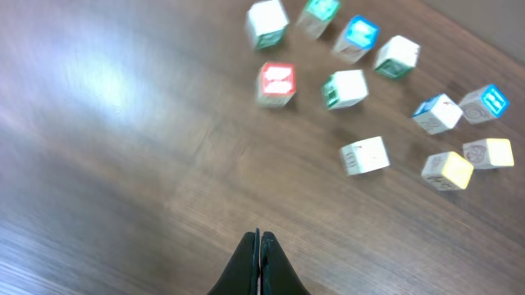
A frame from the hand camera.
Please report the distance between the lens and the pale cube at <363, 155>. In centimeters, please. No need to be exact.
Looks like 25 centimeters.
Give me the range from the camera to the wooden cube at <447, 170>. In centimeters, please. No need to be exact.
I'd say 27 centimeters.
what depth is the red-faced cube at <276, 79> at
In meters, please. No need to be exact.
Estimated at 0.25 meters.
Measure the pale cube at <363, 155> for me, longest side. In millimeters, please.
Roughly 43 millimeters.
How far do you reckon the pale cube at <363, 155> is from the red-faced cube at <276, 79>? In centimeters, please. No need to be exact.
Just about 11 centimeters.
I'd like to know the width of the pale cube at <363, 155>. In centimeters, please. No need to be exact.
Something like 3 centimeters.
